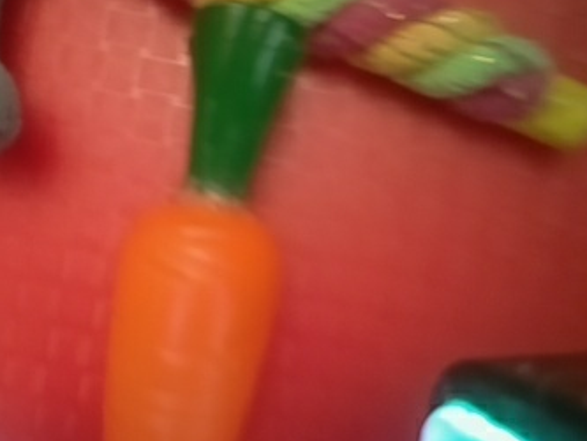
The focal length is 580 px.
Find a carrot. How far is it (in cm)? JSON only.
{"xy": [198, 274], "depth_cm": 9.5}
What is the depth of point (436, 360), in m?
0.117
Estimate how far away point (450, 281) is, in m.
0.117
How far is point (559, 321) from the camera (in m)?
0.115
